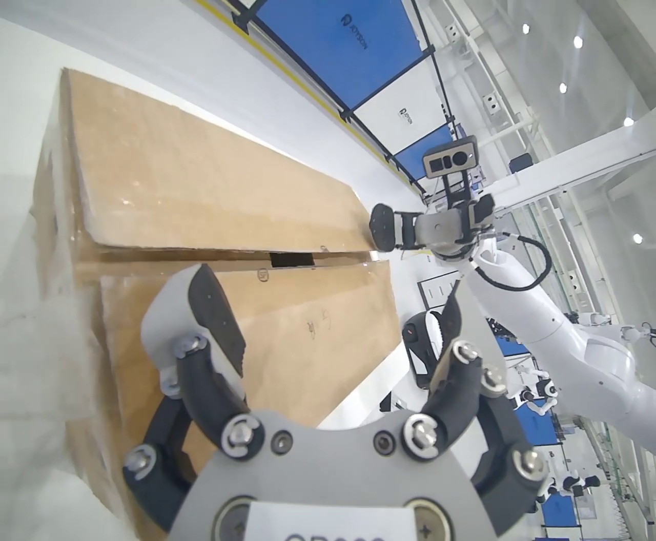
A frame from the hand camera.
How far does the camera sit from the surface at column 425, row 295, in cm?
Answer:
around 315.7 cm
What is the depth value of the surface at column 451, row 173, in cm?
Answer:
around 32.7 cm
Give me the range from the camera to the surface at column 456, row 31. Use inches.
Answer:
around 173.4 in
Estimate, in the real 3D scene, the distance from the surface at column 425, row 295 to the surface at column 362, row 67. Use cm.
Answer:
around 259.4 cm
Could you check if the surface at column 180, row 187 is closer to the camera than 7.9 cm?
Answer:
nope
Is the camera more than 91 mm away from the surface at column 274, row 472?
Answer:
nope
